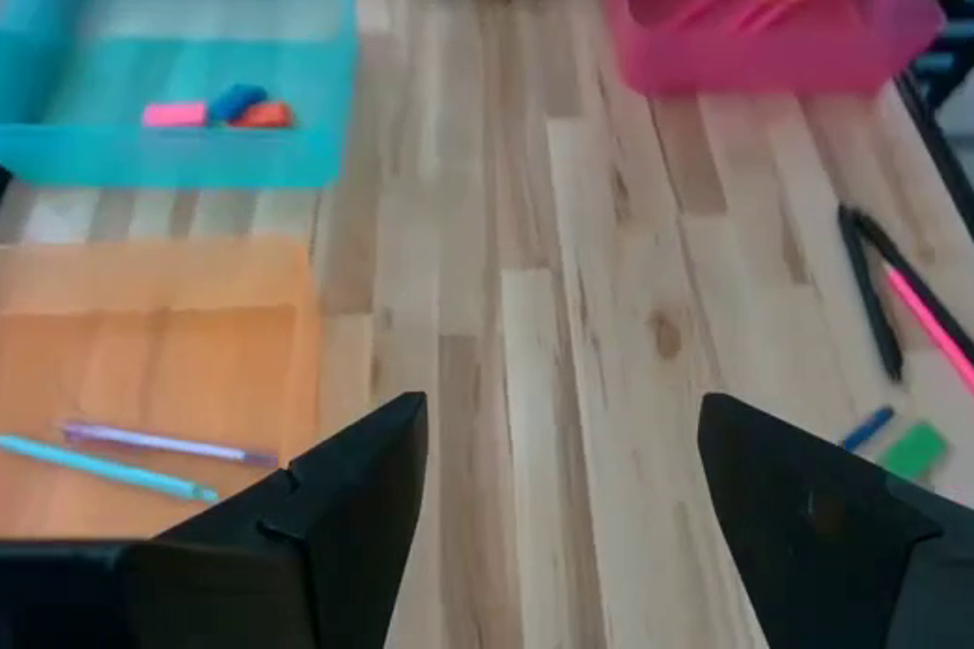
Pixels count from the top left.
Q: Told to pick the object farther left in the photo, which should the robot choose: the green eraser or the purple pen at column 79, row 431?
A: the purple pen
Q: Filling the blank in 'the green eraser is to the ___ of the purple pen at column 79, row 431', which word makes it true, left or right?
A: right
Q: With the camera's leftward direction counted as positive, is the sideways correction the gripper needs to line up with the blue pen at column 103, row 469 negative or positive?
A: positive
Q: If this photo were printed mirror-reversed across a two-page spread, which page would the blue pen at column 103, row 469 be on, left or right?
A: right
